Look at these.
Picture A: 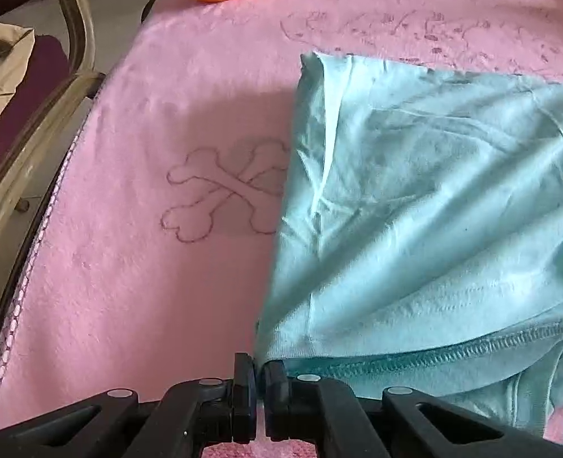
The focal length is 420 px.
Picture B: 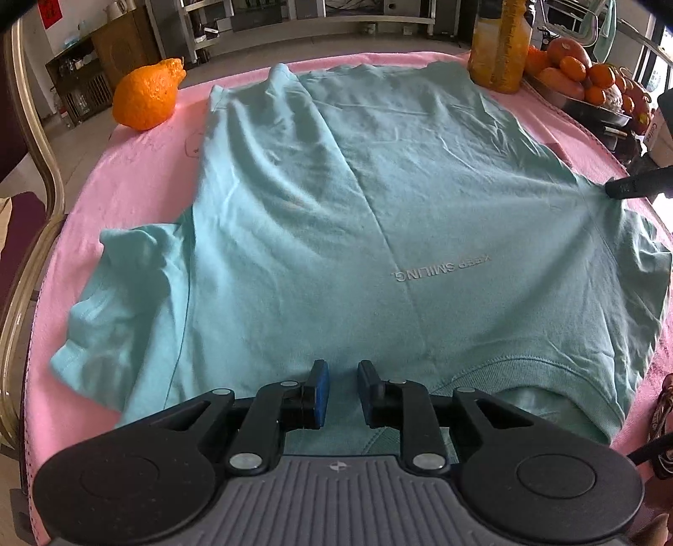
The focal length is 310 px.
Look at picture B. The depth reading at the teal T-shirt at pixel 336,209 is 214 mm.
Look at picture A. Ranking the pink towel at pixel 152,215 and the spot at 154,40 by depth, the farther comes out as the spot at 154,40.
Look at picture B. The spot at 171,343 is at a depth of 163 mm.
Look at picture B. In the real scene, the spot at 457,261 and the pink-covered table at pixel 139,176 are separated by 317 mm, point to point.
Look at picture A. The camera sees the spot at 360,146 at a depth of 234 mm.
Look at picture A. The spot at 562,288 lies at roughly 165 mm from the camera.
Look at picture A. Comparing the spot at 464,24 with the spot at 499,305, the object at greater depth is the spot at 464,24.
